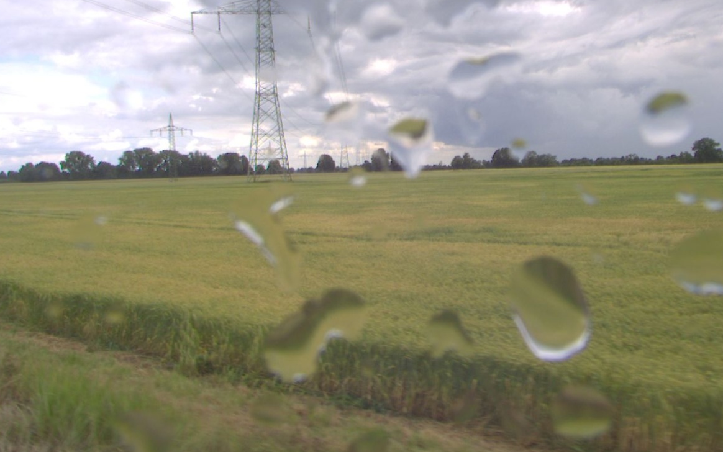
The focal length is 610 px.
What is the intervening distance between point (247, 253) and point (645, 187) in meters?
52.8

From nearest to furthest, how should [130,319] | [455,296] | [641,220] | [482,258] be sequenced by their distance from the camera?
[130,319] < [455,296] < [482,258] < [641,220]

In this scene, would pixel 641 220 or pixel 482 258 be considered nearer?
pixel 482 258

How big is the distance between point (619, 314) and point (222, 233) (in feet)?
63.7

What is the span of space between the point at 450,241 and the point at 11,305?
12.1 metres

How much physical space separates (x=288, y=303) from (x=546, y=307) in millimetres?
4302

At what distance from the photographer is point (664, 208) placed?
32972mm

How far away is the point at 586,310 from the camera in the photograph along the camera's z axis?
9342 millimetres

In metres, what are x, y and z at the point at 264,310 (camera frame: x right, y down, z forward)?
(-1.50, 1.27, 9.83)

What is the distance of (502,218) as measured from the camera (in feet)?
98.7

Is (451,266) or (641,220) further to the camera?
(641,220)

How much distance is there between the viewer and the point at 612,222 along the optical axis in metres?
26.0

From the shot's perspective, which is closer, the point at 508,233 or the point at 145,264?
the point at 145,264

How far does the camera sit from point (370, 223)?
2919 centimetres

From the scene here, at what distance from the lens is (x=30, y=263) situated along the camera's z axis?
55.6ft

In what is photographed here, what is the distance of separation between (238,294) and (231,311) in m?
2.00

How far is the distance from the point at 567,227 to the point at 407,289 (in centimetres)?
1457

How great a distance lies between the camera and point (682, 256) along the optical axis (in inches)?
606

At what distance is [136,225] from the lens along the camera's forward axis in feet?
105

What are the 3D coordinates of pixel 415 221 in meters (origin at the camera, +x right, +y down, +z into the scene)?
(2.72, -0.20, 29.99)

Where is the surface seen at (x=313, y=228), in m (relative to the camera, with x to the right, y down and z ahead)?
(-2.02, 0.11, 26.48)

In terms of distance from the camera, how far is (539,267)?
545 inches

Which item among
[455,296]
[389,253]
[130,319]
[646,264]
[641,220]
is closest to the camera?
[130,319]
